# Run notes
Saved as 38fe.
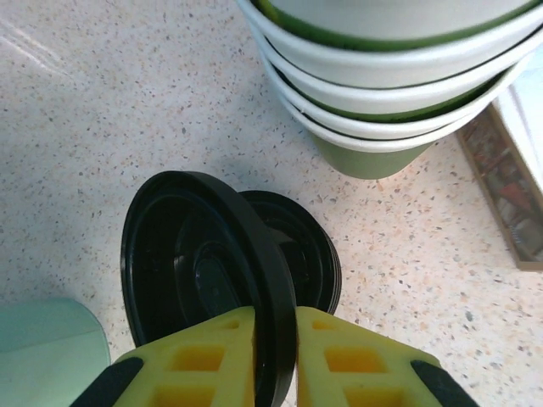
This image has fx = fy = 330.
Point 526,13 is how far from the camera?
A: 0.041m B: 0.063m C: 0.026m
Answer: B: 0.063m
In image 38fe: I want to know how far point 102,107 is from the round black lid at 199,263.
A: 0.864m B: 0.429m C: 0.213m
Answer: C: 0.213m
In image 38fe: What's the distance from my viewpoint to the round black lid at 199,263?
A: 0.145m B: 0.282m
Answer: A: 0.145m
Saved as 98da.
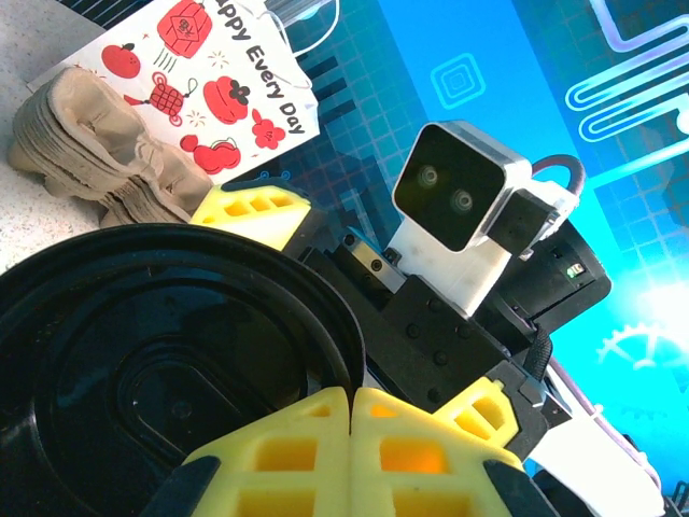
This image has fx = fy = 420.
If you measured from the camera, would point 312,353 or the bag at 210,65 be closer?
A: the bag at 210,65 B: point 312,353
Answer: B: point 312,353
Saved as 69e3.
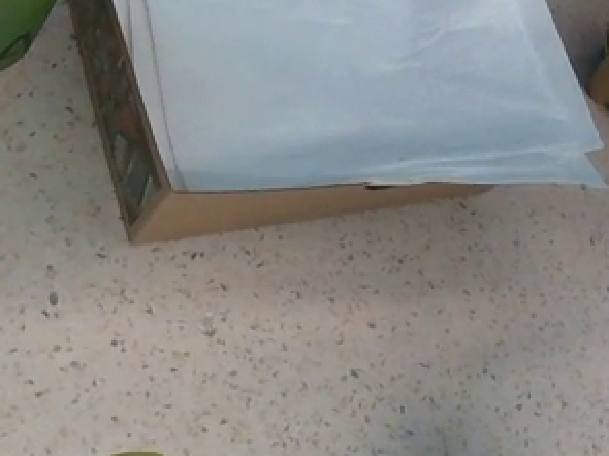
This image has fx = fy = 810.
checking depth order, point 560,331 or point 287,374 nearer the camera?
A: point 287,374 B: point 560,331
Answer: A: point 287,374
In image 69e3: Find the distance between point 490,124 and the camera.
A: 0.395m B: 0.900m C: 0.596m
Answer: A: 0.395m
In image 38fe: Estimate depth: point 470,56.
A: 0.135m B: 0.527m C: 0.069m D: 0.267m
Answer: C: 0.069m
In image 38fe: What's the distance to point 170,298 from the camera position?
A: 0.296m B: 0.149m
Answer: B: 0.149m
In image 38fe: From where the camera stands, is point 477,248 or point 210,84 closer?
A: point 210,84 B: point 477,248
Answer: B: point 477,248
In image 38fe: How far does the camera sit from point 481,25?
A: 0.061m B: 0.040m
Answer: A: 0.061m
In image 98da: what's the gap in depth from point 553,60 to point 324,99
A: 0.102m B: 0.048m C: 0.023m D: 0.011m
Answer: A: 0.102m
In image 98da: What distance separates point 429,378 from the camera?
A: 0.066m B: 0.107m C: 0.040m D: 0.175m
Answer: D: 0.175m
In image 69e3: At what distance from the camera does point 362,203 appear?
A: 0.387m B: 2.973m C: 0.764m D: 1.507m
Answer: A: 0.387m
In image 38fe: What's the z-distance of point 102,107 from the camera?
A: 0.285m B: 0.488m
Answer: A: 0.285m
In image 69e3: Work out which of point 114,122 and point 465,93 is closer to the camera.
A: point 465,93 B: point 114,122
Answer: B: point 114,122
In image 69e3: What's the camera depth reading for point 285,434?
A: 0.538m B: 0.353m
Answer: B: 0.353m
